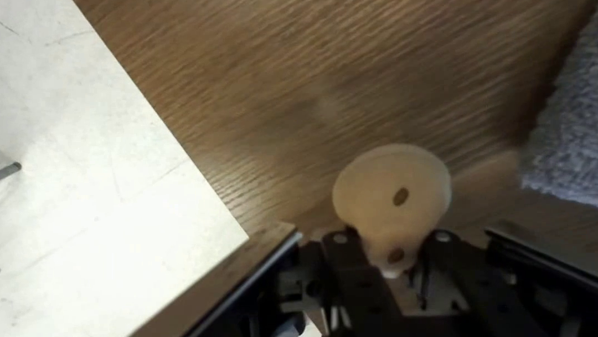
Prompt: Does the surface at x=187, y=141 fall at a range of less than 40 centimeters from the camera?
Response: yes

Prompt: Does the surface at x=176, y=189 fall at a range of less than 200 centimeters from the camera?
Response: yes

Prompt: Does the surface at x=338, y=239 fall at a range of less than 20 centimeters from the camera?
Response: yes

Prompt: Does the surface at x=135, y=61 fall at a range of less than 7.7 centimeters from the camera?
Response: no

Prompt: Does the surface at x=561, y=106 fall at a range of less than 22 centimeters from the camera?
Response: yes

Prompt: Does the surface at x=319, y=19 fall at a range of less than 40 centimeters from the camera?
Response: yes

